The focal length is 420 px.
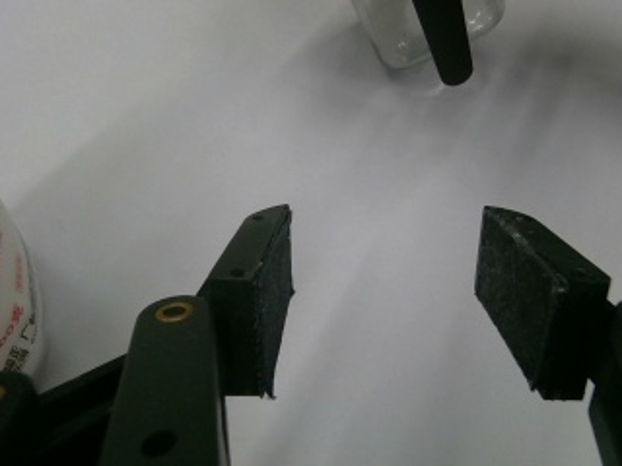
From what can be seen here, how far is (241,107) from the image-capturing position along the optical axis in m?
0.228

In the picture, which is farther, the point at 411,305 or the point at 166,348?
the point at 411,305

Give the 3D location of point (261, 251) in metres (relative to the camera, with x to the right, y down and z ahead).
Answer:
(-0.010, 0.004, 0.085)

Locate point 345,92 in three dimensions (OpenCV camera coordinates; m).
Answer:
(0.020, -0.081, 0.240)

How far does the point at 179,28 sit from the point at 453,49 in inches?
6.08

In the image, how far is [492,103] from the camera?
0.249 m

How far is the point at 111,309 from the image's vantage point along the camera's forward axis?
0.576 ft

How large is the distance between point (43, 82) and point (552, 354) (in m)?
0.250

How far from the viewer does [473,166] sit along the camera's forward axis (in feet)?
0.748

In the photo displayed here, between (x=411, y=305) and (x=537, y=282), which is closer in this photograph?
(x=537, y=282)

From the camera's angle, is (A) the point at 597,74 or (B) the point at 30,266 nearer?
(B) the point at 30,266

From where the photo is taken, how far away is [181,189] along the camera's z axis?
0.203 meters

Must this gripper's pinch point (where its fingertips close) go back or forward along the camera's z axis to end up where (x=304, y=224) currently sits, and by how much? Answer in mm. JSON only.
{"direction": "forward", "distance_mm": 91}

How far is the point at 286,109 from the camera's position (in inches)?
9.07

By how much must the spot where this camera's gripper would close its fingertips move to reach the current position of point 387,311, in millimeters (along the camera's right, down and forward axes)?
(16, 33, 77)

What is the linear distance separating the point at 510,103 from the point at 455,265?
0.120 metres

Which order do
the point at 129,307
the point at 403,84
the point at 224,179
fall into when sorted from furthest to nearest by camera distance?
1. the point at 403,84
2. the point at 224,179
3. the point at 129,307

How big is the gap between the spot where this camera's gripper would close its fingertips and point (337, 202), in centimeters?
10.0

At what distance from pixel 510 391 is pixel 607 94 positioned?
0.214m

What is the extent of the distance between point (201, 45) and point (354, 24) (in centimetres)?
9.6

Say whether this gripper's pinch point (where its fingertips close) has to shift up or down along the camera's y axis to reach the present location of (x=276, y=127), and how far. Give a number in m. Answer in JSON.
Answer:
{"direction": "up", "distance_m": 0.058}

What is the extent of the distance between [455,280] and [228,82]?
0.523 ft

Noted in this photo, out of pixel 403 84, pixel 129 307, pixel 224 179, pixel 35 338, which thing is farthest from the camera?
pixel 403 84

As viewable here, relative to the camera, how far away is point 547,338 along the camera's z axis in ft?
0.239

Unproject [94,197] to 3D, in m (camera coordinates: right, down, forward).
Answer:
(-0.096, -0.016, 0.196)

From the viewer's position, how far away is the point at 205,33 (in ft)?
0.811

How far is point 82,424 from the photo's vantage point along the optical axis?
67 mm
